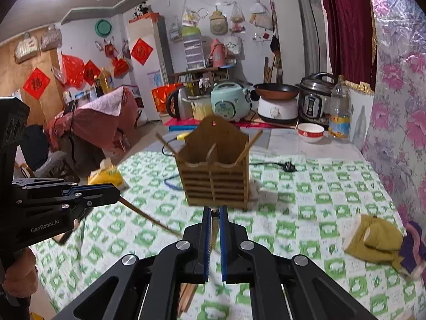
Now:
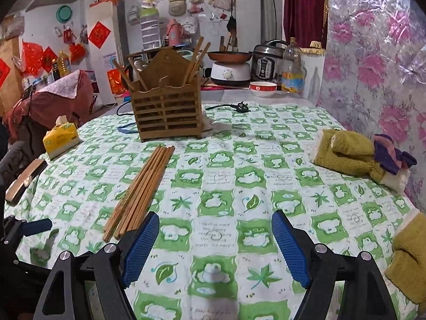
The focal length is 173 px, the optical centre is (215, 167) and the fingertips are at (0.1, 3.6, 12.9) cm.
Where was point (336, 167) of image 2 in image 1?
[363, 257]
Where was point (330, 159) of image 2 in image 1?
[360, 250]
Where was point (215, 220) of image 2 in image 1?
[247, 309]
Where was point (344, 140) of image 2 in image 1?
[377, 237]
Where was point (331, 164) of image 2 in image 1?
[359, 254]
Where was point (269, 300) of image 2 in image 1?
out of view
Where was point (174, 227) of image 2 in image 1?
[215, 310]
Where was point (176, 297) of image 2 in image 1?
out of view
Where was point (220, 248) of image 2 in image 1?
out of view
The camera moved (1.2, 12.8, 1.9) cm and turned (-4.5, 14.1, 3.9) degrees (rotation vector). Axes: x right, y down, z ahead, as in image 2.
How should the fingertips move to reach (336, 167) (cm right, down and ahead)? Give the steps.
Match in image 1: (363, 257)
Lens distortion: too large to triangulate
Depth ≈ 24.5 cm
Right of the camera ≈ 20.7 cm
Down from the camera ≈ 0.0 cm
Offset = (right, down, depth) - fingertips = (20.7, 0.0, 24.5) - (0.1, 3.6, 12.9) = (20.6, -3.6, 11.6) cm
Between the fingers? no
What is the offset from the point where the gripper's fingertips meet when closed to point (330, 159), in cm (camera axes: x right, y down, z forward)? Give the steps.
Match in image 1: (360, 250)
Lens distortion: too large to triangulate
Depth ≈ 25.0 cm
Right of the camera ≈ 19.7 cm
Down from the camera ≈ -1.4 cm
Offset = (right, down, depth) - fingertips = (19.7, -1.4, 25.0) - (0.1, 3.6, 12.9) = (19.6, -5.0, 12.1) cm
Between the fingers? no
